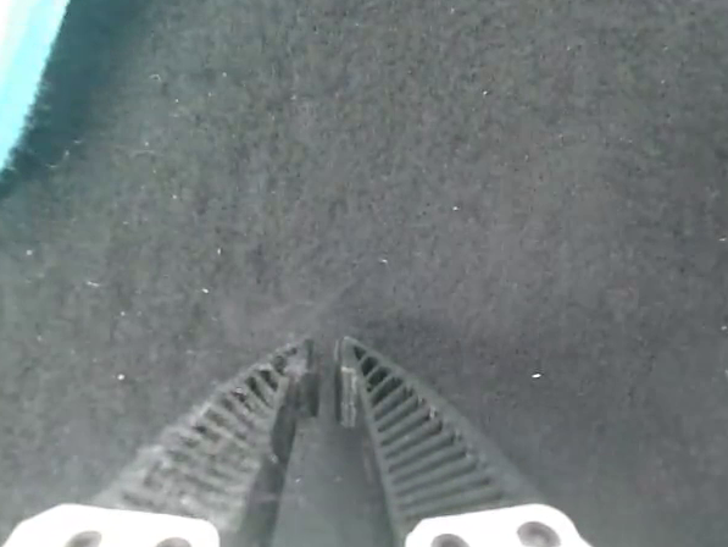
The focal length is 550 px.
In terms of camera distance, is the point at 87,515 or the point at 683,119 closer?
the point at 87,515

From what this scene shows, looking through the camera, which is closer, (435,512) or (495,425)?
(435,512)

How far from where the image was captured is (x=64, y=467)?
132 mm

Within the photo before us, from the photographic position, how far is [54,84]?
5.87 inches

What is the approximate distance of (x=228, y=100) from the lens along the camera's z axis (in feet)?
0.488

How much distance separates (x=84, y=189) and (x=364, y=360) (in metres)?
0.084

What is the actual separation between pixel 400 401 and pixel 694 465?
82 mm

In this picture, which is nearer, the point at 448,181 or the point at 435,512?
the point at 435,512

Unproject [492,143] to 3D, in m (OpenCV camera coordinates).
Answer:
(0.034, -0.035, 0.148)

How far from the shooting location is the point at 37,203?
144mm

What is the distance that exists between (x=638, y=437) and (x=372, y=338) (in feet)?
0.224

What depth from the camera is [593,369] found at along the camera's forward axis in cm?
13.7

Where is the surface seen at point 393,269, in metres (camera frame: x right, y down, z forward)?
(0.007, -0.001, 0.141)

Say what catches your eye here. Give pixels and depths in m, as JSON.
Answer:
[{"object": "pouch", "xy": [9, 60], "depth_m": 0.144}]

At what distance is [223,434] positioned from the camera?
0.099 meters

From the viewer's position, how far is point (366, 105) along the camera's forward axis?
0.488 ft

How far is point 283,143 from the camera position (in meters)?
0.148

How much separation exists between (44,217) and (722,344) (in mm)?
175
